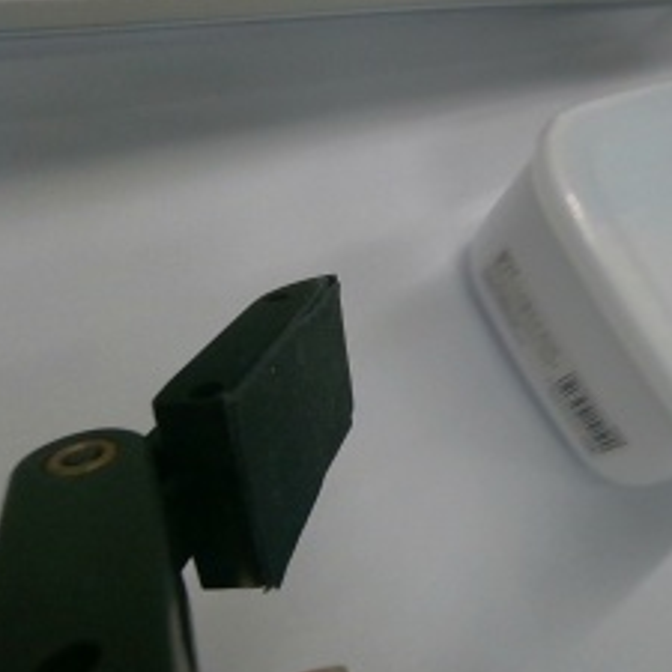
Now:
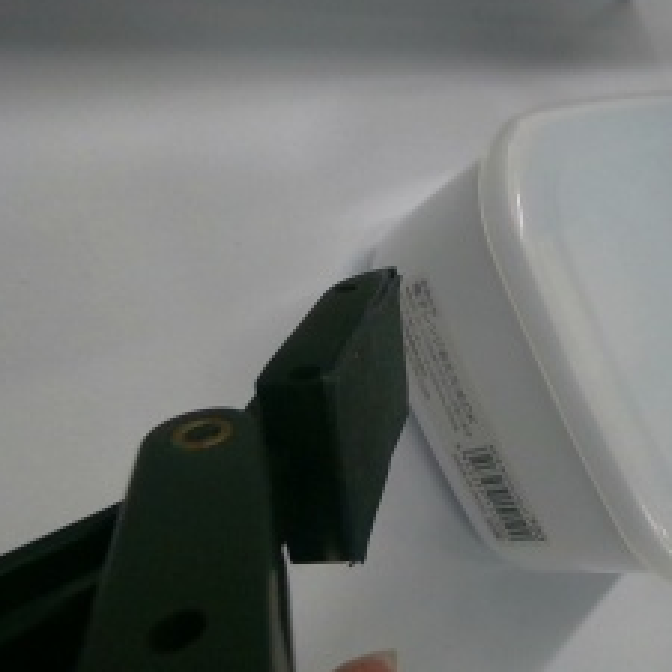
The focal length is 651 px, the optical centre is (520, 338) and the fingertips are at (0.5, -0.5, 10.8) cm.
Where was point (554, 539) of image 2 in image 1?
[638, 447]
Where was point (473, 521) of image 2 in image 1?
[566, 436]
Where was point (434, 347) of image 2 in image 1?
[520, 301]
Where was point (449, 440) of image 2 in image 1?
[539, 372]
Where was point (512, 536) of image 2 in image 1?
[603, 447]
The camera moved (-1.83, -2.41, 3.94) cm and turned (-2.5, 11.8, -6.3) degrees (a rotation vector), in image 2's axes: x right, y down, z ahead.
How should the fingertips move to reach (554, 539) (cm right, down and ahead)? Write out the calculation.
In image 1: (638, 447)
Lens distortion: small
Corrected for the turn = (638, 447) rotated by (2.5, -11.8, 6.3) degrees = (492, 421)
Shift in y = 421 - 539 = -118 px
Pixels from centre = 421 - 338 = 83 px
Depth = (focal length · move down - pixels from centre · move ahead) / shift = (651 · (-2.41) - 83 · 3.94) / (-118) = (-1568.91 - 327.02) / (-118) = -1895.93 / (-118) = 16.1 cm
Right of the camera = (x - centre x) · depth / focal length = (554 - 520) · 16.1 / 651 = 0.8 cm
Down from the camera = (y - centre y) · depth / focal length = (539 - 338) · 16.1 / 651 = 5.0 cm
From the fingertips = (right, down, depth) - fingertips = (0.8, 5.0, 16.1) - (0.5, -0.5, 10.8) = (0.3, 5.5, 5.3) cm
Is that point where the fingertips would close? no
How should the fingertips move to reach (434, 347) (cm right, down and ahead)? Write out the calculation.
In image 1: (520, 301)
Lens distortion: small
Corrected for the turn = (520, 301) rotated by (2.5, -11.8, 6.3) degrees = (390, 264)
Shift in y = 264 - 347 = -83 px
Pixels from centre = 264 - 338 = -74 px
Depth = (focal length · move down - pixels from centre · move ahead) / shift = (651 · (-2.41) - (-74) · 3.94) / (-83) = (-1568.91 - (-291.56)) / (-83) = -1277.35 / (-83) = 15.4 cm
Right of the camera = (x - centre x) · depth / focal length = (434 - 520) · 15.4 / 651 = -2.0 cm
Down from the camera = (y - centre y) · depth / focal length = (347 - 338) · 15.4 / 651 = 0.2 cm
From the fingertips = (right, down, depth) - fingertips = (-2.0, 0.2, 15.4) - (0.5, -0.5, 10.8) = (-2.5, 0.7, 4.6) cm
Is that point where the fingertips would close? no
